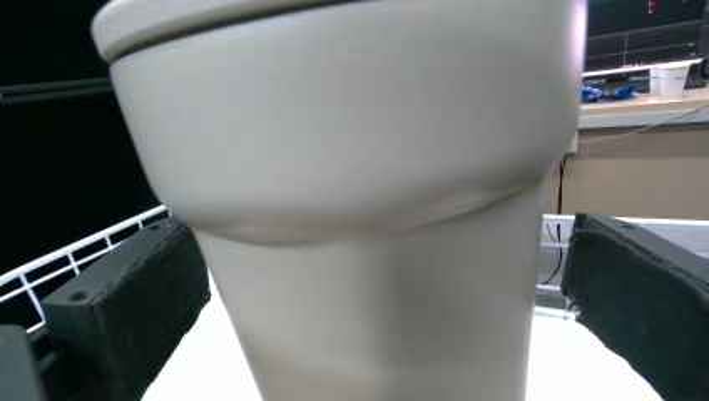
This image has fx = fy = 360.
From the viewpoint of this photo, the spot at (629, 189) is 127.0 centimetres away.
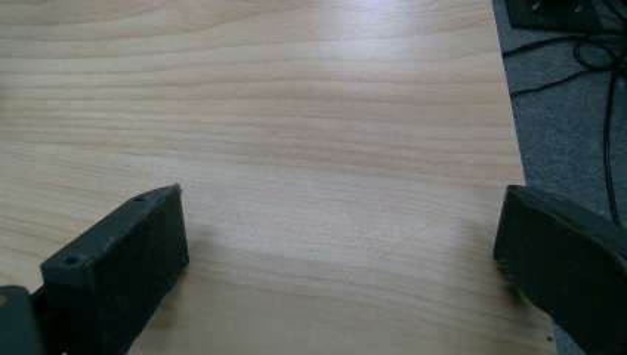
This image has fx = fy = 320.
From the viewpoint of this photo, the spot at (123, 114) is 12.0 centimetres away.
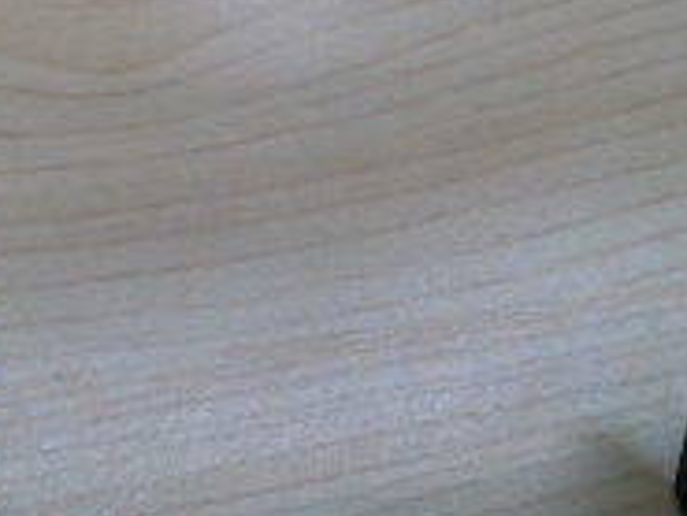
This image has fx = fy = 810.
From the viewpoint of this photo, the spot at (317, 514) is 10.3 centimetres away.
